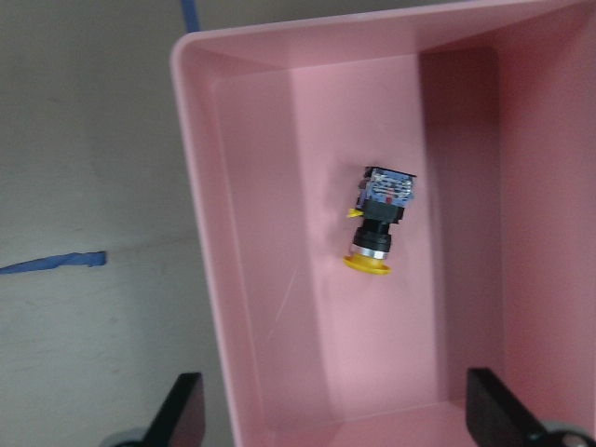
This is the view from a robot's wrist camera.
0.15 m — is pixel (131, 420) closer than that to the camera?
No
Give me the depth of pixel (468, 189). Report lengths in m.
0.347 m
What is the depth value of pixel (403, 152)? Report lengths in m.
0.337 m
